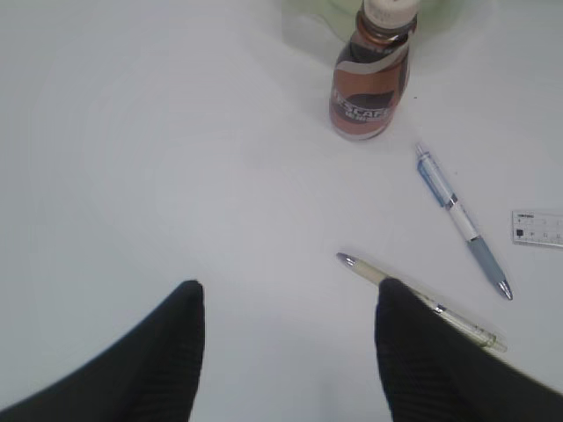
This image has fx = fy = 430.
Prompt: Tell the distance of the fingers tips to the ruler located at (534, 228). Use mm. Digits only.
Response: 325

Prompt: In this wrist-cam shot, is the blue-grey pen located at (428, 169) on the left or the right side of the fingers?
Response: right

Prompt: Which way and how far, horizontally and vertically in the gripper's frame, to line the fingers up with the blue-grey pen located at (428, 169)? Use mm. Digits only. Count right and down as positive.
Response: (123, 40)

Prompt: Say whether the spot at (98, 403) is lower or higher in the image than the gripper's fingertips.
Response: lower

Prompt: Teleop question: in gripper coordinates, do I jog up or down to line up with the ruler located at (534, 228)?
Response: down

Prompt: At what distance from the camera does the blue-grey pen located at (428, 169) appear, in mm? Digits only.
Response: 375

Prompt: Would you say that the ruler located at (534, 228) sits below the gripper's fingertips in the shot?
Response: no

